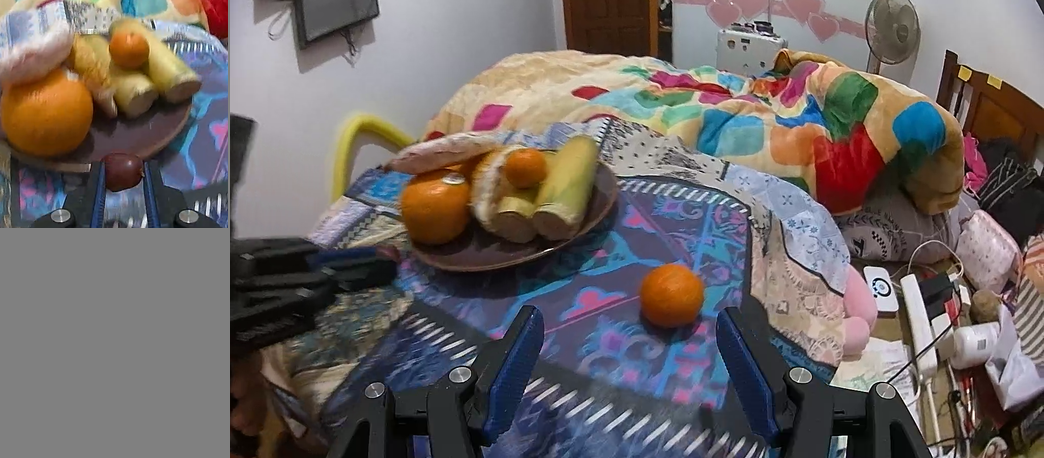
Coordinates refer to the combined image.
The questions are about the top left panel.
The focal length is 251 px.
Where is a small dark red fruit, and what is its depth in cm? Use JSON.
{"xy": [123, 170], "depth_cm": 11.6}
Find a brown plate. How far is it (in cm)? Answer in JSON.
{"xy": [158, 127], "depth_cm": 20.3}
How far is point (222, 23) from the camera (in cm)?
56.7
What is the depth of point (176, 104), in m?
0.218
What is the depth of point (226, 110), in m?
0.244
